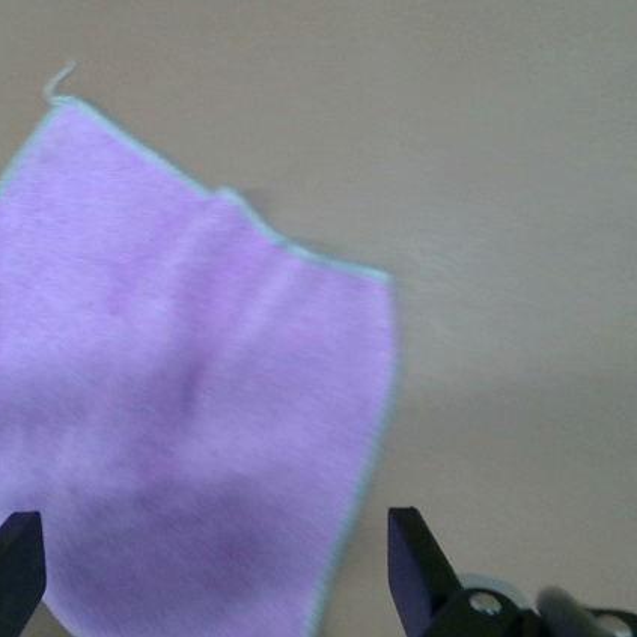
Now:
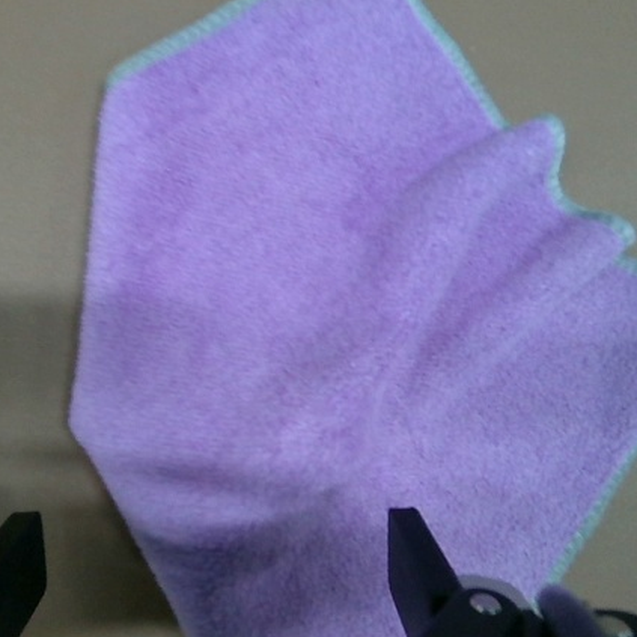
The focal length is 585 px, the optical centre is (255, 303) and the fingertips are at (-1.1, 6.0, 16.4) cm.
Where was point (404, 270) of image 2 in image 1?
[161, 329]
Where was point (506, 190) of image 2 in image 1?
[223, 245]
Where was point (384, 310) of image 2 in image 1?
[153, 364]
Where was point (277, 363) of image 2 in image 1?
[83, 426]
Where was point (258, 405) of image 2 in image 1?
[76, 459]
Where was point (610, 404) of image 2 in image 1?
[355, 376]
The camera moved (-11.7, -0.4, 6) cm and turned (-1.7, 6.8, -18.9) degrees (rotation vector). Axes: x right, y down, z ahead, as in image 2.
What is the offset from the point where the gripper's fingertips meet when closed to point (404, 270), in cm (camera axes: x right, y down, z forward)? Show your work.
In image 1: (161, 329)
Lens distortion: small
Corrected for the turn = (161, 329) rotated by (1.7, -6.8, 18.9) degrees = (89, 268)
Parallax in x = 89 - 404 = -315 px
Pixels from centre = 89 - 255 = -166 px
Depth = (focal length * move right - pixels from centre * move ahead) / parallax = (585 * (-11.7) - (-166) * 6) / (-315) = (-6844.5 - (-996)) / (-315) = -5848.5 / (-315) = 18.6 cm
Right of the camera = (x - centre x) * depth / focal length = (404 - 255) * 18.6 / 585 = 4.7 cm
Down from the camera = (y - centre y) * depth / focal length = (270 - 303) * 18.6 / 585 = -1.0 cm
From the fingertips = (right, down, depth) - fingertips = (4.7, -1.0, 18.6) - (-1.1, 6.0, 16.4) = (5.8, -7.0, 2.2) cm
Between the fingers? no
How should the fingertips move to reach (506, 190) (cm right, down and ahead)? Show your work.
In image 1: (223, 245)
Lens distortion: small
Corrected for the turn = (223, 245) rotated by (1.7, -6.8, 18.9) degrees = (177, 208)
Parallax in x = 177 - 506 = -329 px
Pixels from centre = 177 - 255 = -78 px
Depth = (focal length * move right - pixels from centre * move ahead) / parallax = (585 * (-11.7) - (-78) * 6) / (-329) = (-6844.5 - (-468)) / (-329) = -6376.5 / (-329) = 19.4 cm
Right of the camera = (x - centre x) * depth / focal length = (506 - 255) * 19.4 / 585 = 8.3 cm
Down from the camera = (y - centre y) * depth / focal length = (190 - 303) * 19.4 / 585 = -3.7 cm
From the fingertips = (right, down, depth) - fingertips = (8.3, -3.7, 19.4) - (-1.1, 6.0, 16.4) = (9.4, -9.7, 3.0) cm
Between the fingers? no
